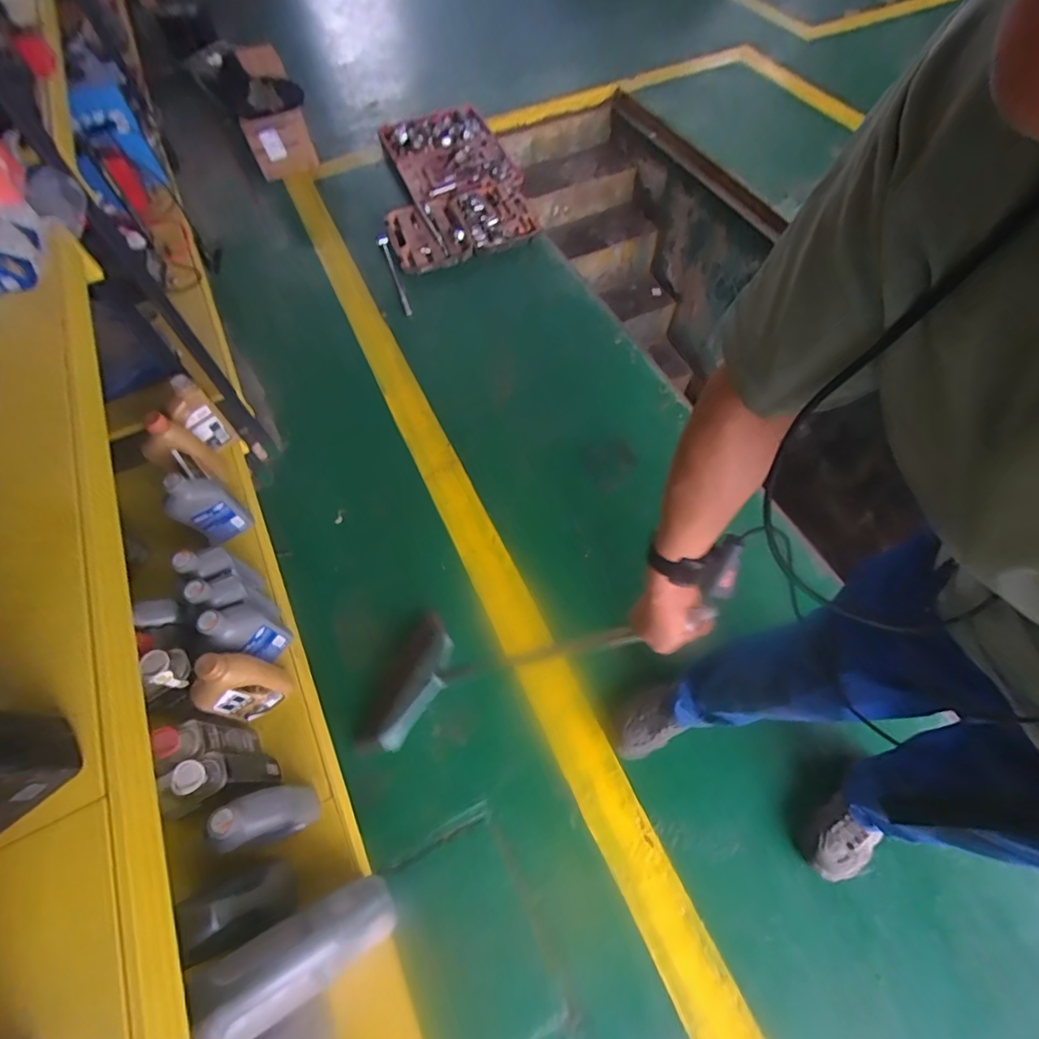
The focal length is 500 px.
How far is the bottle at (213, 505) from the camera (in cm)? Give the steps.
Edges: (163, 479), (245, 532)
True span: about 20.8 cm
Span in the image = sqrt((245 - 163)^2 + (532 - 479)^2) = 98 px
Depth = focal length * true span / span in the image = 500 * 20.8 / 98 = 106.1 cm
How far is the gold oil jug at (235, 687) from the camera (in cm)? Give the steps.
Edges: (193, 669), (294, 689)
True span: about 18.2 cm
Span in the image = sqrt((294 - 193)^2 + (689 - 669)^2) = 103 px
Depth = focal length * true span / span in the image = 500 * 18.2 / 103 = 88.3 cm
